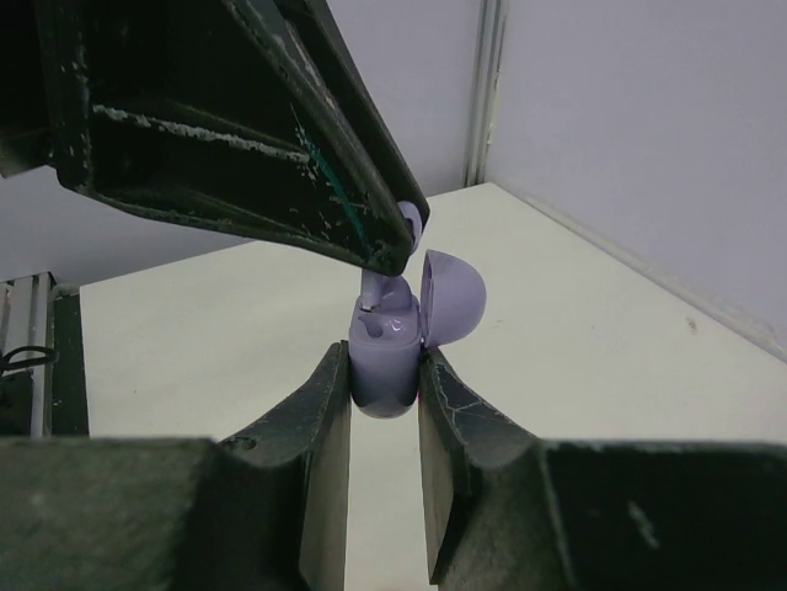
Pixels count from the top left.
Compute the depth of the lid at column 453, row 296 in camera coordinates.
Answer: 0.127 m
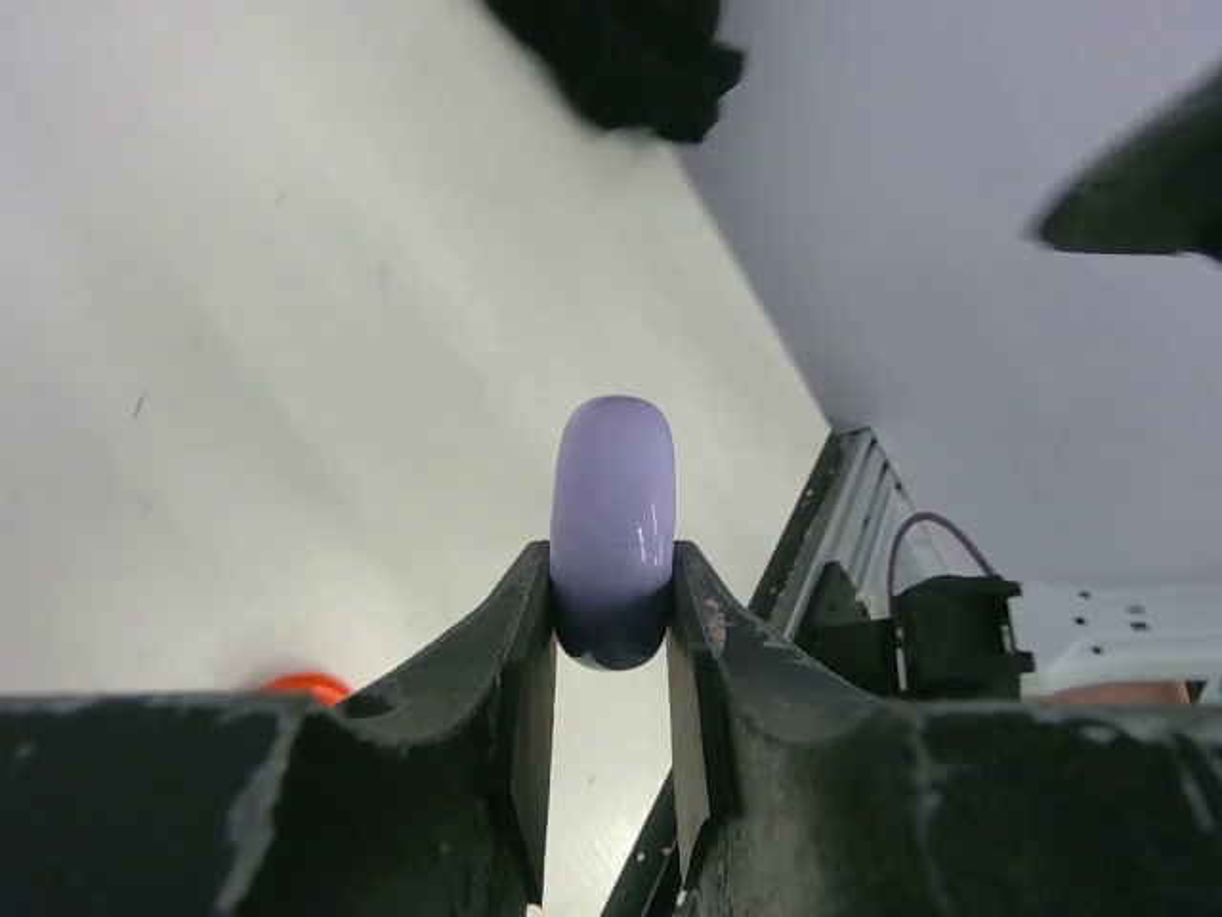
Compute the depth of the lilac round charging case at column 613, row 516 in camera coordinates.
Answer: 0.114 m
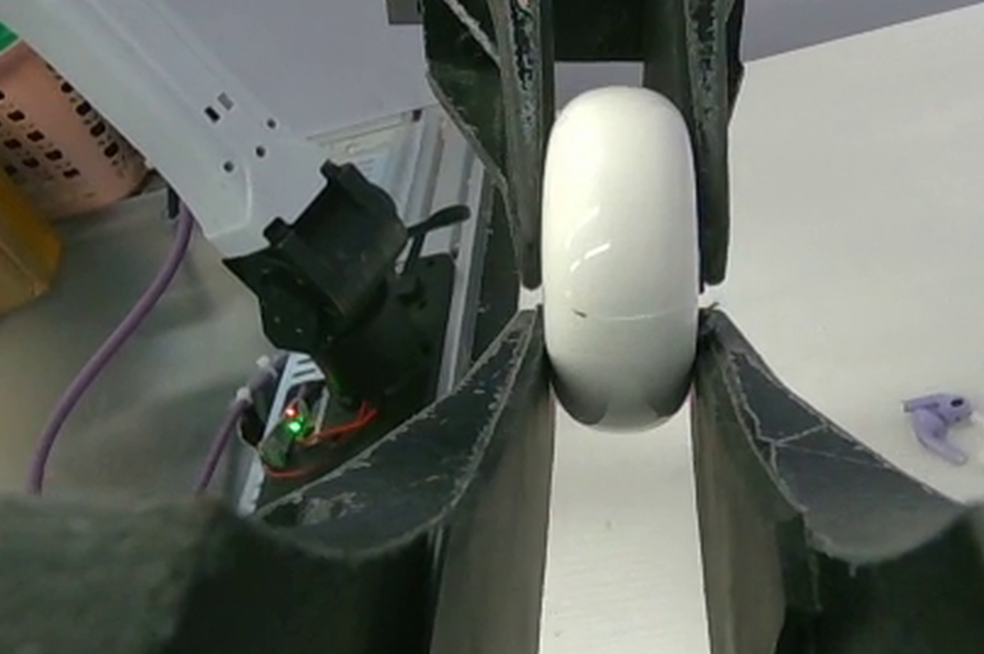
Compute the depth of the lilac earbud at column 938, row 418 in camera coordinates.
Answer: 0.469 m
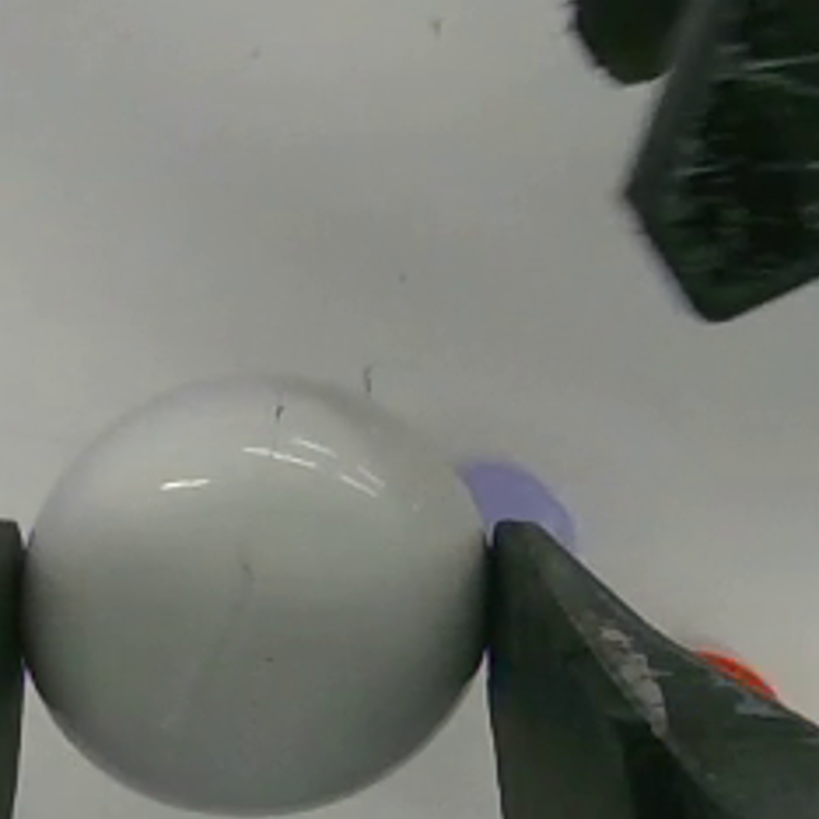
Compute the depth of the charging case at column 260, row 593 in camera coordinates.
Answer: 0.132 m
